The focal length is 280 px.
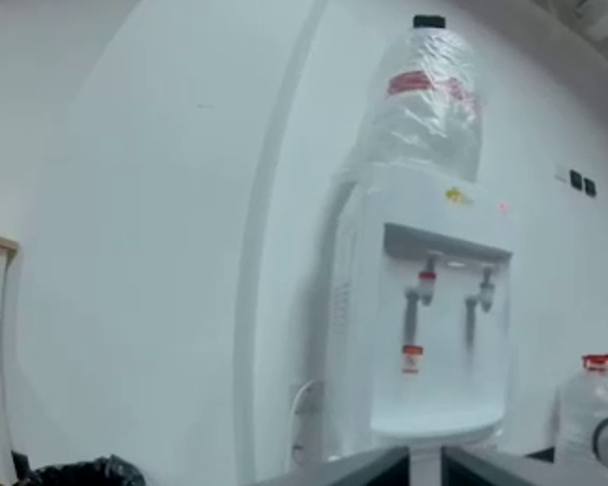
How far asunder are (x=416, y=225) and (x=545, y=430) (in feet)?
3.331

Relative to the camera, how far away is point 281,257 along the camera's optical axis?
0.784 metres

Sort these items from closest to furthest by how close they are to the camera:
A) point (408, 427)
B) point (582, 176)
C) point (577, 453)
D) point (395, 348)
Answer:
1. point (408, 427)
2. point (395, 348)
3. point (577, 453)
4. point (582, 176)

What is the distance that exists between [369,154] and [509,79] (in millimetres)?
1237

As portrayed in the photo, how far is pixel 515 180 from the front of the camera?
928 mm

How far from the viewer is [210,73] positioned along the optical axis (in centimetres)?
65.9

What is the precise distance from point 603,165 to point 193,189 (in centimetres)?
194.4

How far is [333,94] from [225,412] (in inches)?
37.53

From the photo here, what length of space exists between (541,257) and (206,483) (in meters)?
1.256

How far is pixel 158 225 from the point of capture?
0.556 metres

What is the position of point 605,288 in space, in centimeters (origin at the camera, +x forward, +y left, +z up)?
(80.7, -136.7, -13.9)

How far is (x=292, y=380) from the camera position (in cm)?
69.4

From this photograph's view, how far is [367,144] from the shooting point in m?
0.538

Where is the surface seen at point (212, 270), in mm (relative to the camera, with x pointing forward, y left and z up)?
(536, 168, -46)

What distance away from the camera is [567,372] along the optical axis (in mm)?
684

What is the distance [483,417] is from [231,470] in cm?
46.3

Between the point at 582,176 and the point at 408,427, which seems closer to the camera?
the point at 408,427

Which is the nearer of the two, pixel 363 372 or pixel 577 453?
pixel 363 372

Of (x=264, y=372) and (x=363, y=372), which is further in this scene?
(x=264, y=372)

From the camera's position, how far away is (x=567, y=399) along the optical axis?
57.8cm

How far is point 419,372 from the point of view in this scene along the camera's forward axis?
0.353 m

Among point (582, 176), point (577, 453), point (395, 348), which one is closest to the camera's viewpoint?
point (395, 348)

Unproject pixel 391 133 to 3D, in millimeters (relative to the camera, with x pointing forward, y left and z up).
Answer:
(505, -150, 208)
